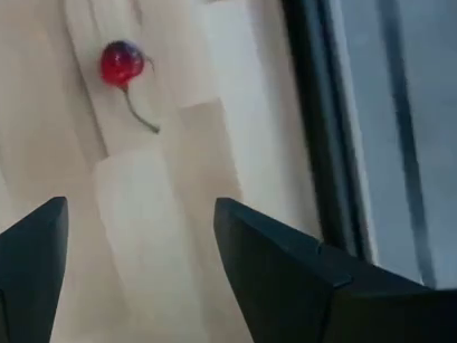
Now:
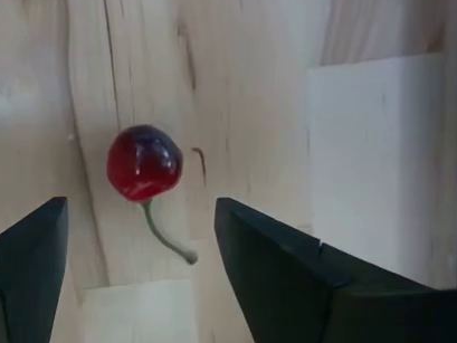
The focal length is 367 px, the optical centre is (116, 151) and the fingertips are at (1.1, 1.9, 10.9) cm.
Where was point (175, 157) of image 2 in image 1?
[140, 56]
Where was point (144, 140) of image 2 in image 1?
[120, 48]
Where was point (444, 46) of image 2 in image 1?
out of view
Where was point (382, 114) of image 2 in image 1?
[244, 27]
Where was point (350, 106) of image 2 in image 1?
[226, 24]
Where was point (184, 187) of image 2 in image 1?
[144, 83]
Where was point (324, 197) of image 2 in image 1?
[222, 77]
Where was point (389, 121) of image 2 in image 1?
[248, 31]
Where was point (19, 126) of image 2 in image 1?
[37, 56]
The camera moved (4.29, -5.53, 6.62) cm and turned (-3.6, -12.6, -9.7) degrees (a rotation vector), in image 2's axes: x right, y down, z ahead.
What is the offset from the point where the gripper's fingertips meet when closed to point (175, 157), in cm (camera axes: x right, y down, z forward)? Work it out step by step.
Same point in image 1: (140, 56)
Lens distortion: small
With the camera's turn undone = (140, 56) rotated by (3.6, 12.6, 9.7) degrees = (244, 39)
Disparity in y = 39 - 157 = -118 px
Pixels from centre = 39 - 151 = -112 px
Depth = (focal length * move down - pixels from centre * move ahead) / disparity = (367 * (-5.53) - (-112) * 6.62) / (-118) = (-2029.51 - (-741.44)) / (-118) = -1288.07 / (-118) = 10.9 cm
Right of the camera = (x - centre x) * depth / focal length = (175 - 116) * 10.9 / 367 = 1.8 cm
Down from the camera = (y - centre y) * depth / focal length = (157 - 151) * 10.9 / 367 = 0.2 cm
Offset = (right, down, depth) - fingertips = (1.8, 0.2, 10.9) - (1.1, 1.9, 10.9) = (0.7, -1.7, 0.0) cm
Between the fingers? maybe
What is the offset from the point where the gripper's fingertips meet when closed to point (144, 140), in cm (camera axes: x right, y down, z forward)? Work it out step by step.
Same point in image 1: (120, 48)
Lens distortion: small
With the camera's turn undone = (120, 48) rotated by (3.6, 12.6, 9.7) degrees = (223, 28)
Disparity in y = 28 - 140 = -112 px
Pixels from centre = 28 - 151 = -123 px
Depth = (focal length * move down - pixels from centre * move ahead) / disparity = (367 * (-5.53) - (-123) * 6.62) / (-112) = (-2029.51 - (-814.26)) / (-112) = -1215.25 / (-112) = 10.9 cm
Right of the camera = (x - centre x) * depth / focal length = (144 - 116) * 10.9 / 367 = 0.8 cm
Down from the camera = (y - centre y) * depth / focal length = (140 - 151) * 10.9 / 367 = -0.3 cm
Offset = (right, down, depth) - fingertips = (0.8, -0.3, 10.9) - (1.1, 1.9, 10.9) = (-0.3, -2.2, 0.0) cm
Between the fingers? no
